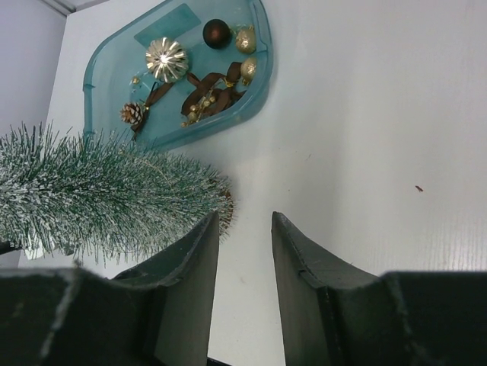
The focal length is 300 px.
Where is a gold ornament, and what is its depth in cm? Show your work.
Pixel: (167, 59)
Edges: (152, 73), (181, 45)
Span in the image = √((181 - 152)² + (73 - 45)²) = 40 px
True span ≈ 7.0 cm
Depth = focal length × true span / span in the image = 300 × 7.0 / 40 = 52.5 cm
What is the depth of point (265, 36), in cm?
40.6
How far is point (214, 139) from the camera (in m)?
0.51
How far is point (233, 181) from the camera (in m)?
0.48
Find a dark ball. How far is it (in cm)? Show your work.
Pixel: (217, 32)
Edges: (206, 23), (226, 44)
Span in the image = √((226 - 206)² + (44 - 23)²) = 29 px
True span ≈ 4.6 cm
Depth = focal length × true span / span in the image = 300 × 4.6 / 29 = 47.6 cm
